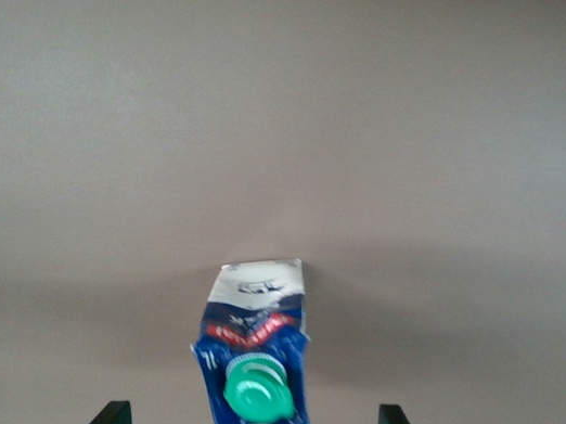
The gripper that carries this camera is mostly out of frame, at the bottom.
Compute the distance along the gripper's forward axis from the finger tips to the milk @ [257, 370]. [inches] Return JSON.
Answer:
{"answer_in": 2.1}
